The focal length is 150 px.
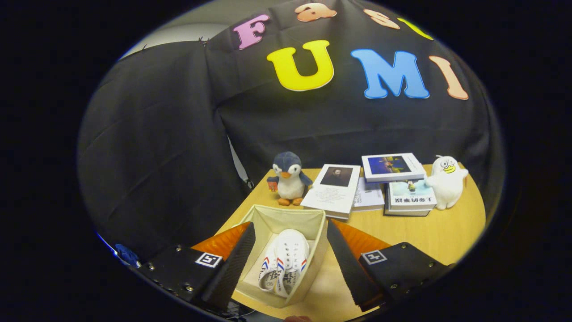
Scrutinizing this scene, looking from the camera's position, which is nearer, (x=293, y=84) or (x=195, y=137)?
(x=293, y=84)

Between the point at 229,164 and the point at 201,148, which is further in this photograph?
the point at 229,164

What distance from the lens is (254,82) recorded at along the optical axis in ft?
2.29

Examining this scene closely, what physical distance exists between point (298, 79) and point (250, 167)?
2.651ft

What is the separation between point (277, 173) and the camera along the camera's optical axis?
1.763ft

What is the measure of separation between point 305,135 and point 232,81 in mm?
624

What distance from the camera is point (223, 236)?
0.349 ft

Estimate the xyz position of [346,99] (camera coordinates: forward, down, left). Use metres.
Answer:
(0.596, -0.364, -0.267)

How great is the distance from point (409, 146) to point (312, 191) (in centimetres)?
58.7

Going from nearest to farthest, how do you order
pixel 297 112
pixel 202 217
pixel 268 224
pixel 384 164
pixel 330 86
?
pixel 268 224
pixel 384 164
pixel 330 86
pixel 297 112
pixel 202 217

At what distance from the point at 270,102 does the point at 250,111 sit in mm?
149

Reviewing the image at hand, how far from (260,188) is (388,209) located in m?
0.61

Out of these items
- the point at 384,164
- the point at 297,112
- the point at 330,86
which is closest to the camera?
the point at 384,164

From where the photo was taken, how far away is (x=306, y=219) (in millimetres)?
332

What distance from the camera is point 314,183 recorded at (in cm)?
54.9

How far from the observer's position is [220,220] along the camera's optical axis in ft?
3.19

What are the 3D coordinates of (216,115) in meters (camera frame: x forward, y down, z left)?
(0.892, -0.421, 0.524)

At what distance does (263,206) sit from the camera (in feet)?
1.21

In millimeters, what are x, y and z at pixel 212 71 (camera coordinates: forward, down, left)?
(704, -771, 550)

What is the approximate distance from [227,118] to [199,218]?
0.83 meters

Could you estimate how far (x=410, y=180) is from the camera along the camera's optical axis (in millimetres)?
385

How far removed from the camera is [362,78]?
494mm

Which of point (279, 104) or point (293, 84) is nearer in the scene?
point (293, 84)
